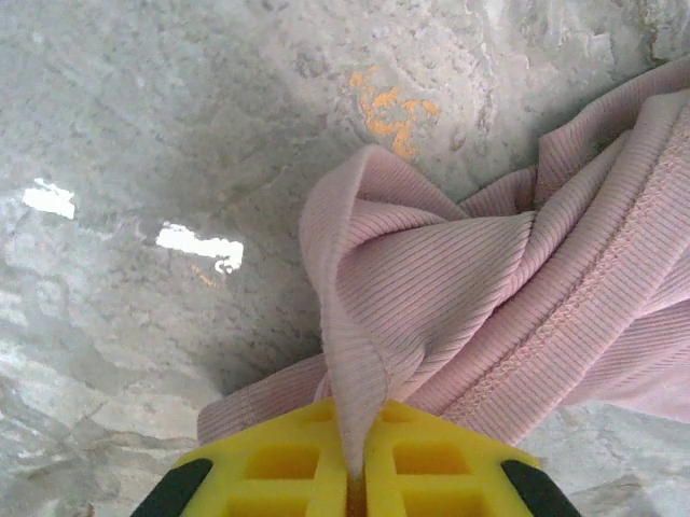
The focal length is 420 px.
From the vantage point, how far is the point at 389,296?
0.329 feet

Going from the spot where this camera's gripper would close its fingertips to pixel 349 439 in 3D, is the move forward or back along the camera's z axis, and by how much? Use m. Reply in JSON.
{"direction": "back", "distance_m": 0.025}

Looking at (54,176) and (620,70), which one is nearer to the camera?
(54,176)

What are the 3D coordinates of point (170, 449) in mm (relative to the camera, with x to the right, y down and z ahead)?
(-66, 70, 153)

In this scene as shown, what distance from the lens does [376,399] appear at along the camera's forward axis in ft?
0.26

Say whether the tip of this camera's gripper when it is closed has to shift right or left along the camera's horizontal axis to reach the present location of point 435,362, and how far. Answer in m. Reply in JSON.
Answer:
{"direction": "right", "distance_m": 0.018}

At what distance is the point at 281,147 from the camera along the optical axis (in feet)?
0.36

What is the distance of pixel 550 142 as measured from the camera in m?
0.13

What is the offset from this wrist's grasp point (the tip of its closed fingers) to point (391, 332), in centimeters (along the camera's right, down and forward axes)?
(0.8, -1.8, 0.5)

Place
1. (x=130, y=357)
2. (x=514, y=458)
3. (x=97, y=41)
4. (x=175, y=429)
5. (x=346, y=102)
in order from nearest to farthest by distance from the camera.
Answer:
1. (x=514, y=458)
2. (x=97, y=41)
3. (x=346, y=102)
4. (x=130, y=357)
5. (x=175, y=429)

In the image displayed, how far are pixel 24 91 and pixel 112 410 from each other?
0.322 feet

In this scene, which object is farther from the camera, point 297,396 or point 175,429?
point 175,429

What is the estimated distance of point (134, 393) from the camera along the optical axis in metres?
0.14

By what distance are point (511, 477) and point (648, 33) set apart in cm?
13.3

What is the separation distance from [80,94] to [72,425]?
4.12 inches

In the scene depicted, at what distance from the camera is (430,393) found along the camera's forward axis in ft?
0.33

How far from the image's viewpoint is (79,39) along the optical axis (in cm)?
8.5

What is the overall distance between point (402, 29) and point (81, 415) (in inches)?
5.82

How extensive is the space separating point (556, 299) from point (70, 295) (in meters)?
0.12

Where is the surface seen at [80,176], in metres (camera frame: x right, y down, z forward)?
(-0.063, -0.020, 0.098)

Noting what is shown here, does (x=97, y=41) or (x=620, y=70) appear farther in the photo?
(x=620, y=70)

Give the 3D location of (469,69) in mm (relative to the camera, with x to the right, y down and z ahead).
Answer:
(32, -51, 112)

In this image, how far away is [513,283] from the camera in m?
0.10

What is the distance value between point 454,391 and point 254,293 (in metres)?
0.07

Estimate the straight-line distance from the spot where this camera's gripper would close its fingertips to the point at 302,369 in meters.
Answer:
0.04

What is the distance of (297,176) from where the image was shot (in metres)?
0.11

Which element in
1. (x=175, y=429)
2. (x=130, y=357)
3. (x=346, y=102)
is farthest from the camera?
(x=175, y=429)
